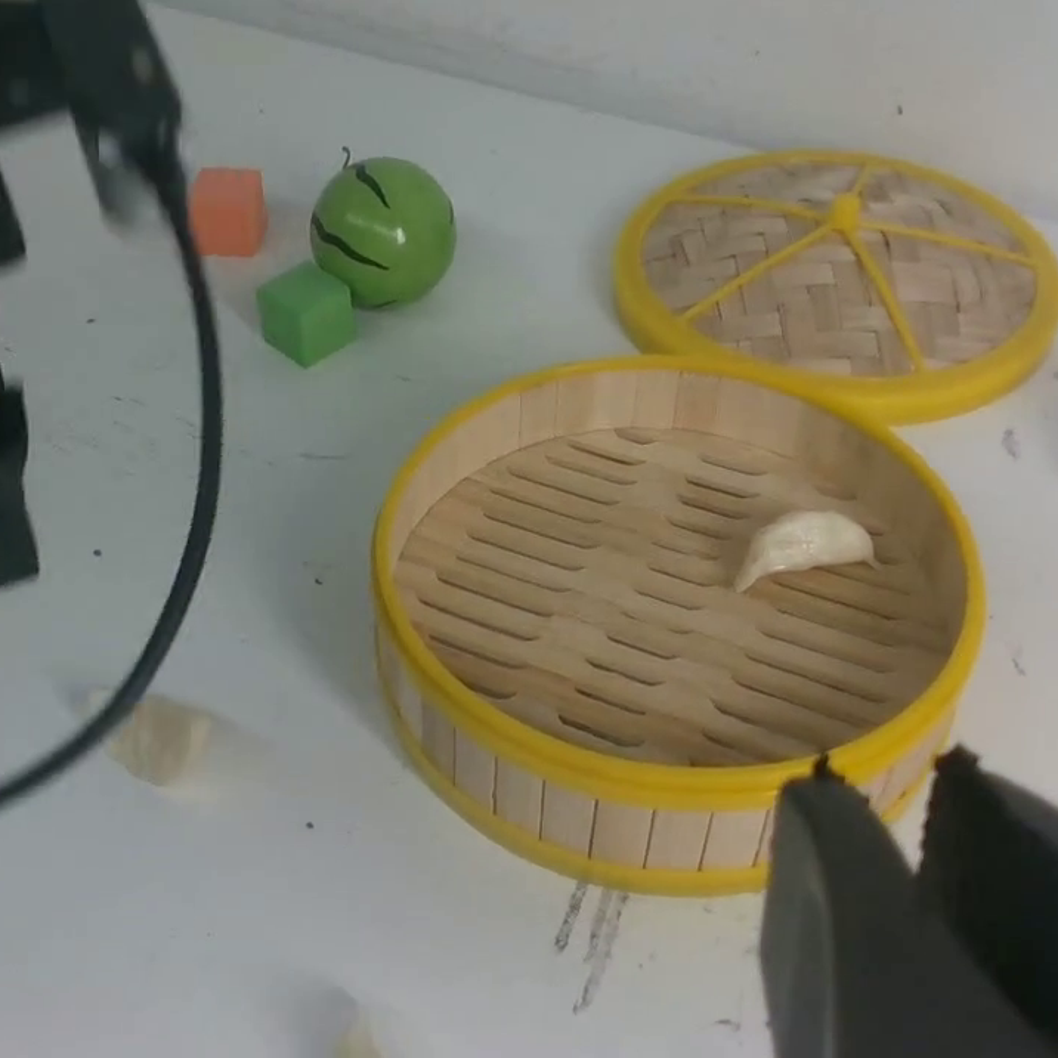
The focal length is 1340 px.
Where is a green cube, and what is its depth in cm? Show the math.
Pixel: (306, 306)
Edges: (264, 336), (349, 292)
Size in pixels = sqrt((349 - 264)^2 + (336 - 292)^2) = 96 px
True size ≈ 5.1 cm
Depth = focal length * true size / size in pixels = 1340 * 5.1 / 96 = 71.2 cm
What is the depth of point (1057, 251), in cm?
71.5
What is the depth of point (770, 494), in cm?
56.3
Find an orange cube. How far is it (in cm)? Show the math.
Pixel: (226, 188)
Edges: (228, 167), (228, 256)
Size in pixels = 256 - 167 = 89 px
True size ≈ 4.8 cm
Depth = focal length * true size / size in pixels = 1340 * 4.8 / 89 = 72.3 cm
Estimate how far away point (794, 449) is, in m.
0.566
